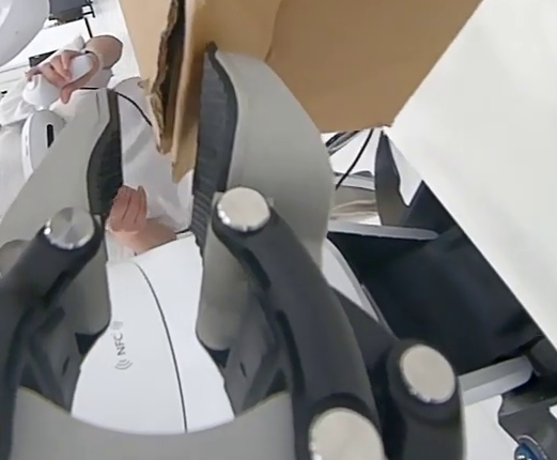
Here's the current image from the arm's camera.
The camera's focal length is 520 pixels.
1. In this photo, does the spot at column 267, row 150 lie less than 18cm from the point the shot was taken from? Write 1 for yes and 0 for no.
1
2. In this photo, does the spot at column 226, row 120 lie less than 5cm from the point the shot was taken from? Write 1 for yes and 0 for no.
0
3. In this photo, does the spot at column 274, row 184 lie less than 6cm from the point the shot was taken from? Write 1 for yes and 0 for no.
0
4. In this photo, does the spot at column 223, row 327 lie less than 6cm from the point the shot was taken from? Write 1 for yes and 0 for no.
0
